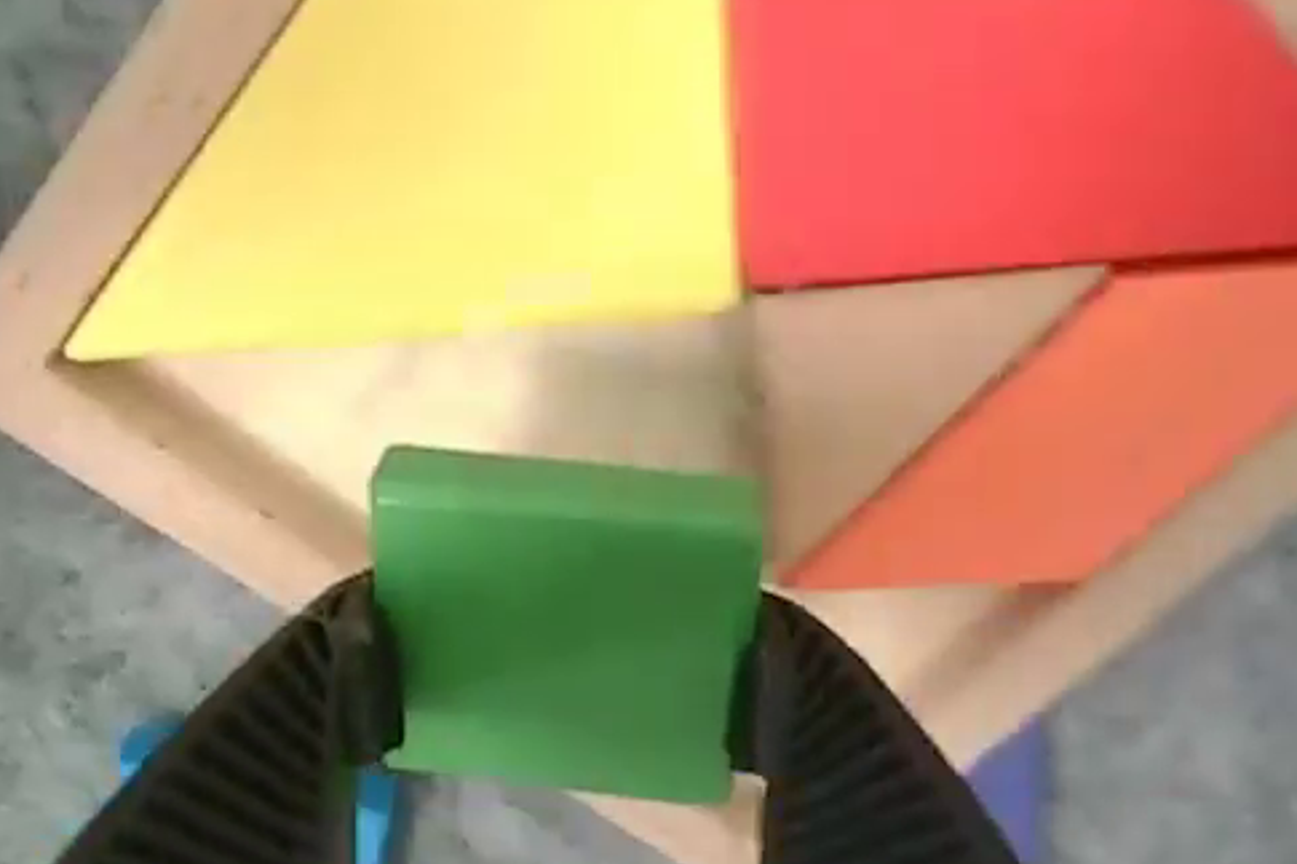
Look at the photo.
The distance of the square wooden tray at (244, 458) from the yellow triangle at (474, 140) is about four centimetres.
Measured across, the green square comes to three centimetres.
The depth of the square wooden tray is thirteen centimetres.
